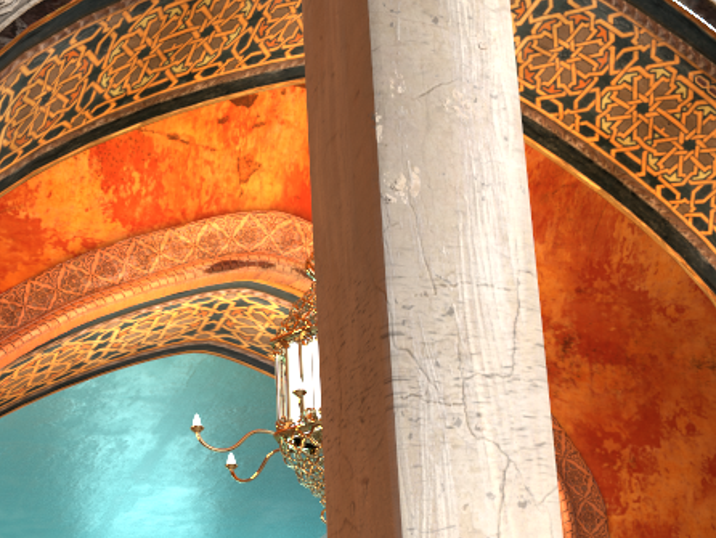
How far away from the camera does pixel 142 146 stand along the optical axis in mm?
7492

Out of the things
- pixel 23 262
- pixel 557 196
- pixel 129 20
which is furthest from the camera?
pixel 557 196

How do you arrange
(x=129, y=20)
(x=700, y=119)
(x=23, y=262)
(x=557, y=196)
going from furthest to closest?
(x=557, y=196) > (x=23, y=262) > (x=700, y=119) > (x=129, y=20)

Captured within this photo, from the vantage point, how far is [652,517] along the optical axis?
8.00 m

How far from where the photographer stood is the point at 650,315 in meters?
8.59

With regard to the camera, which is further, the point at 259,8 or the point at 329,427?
the point at 259,8

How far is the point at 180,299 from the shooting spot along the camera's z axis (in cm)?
776

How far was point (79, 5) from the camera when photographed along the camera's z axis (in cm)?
433

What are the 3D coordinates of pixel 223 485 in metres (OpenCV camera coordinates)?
(-1.09, 1.81, 11.56)

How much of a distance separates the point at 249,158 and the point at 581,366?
92.2 inches

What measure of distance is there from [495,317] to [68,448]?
29.8 feet

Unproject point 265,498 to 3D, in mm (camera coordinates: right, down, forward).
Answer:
(-776, 1996, 11998)

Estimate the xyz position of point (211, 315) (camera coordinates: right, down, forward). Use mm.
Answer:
(-836, 284, 8187)

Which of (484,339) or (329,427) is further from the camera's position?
(329,427)

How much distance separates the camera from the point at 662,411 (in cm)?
835

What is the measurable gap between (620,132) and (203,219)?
2.66 meters

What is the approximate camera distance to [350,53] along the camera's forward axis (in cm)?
190

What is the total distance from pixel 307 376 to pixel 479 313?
4.72 metres

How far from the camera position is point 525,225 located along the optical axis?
5.93 ft

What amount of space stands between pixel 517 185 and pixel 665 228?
4428mm

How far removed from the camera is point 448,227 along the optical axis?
5.79 ft

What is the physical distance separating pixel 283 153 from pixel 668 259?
2.59 m

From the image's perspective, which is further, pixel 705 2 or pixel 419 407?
pixel 705 2
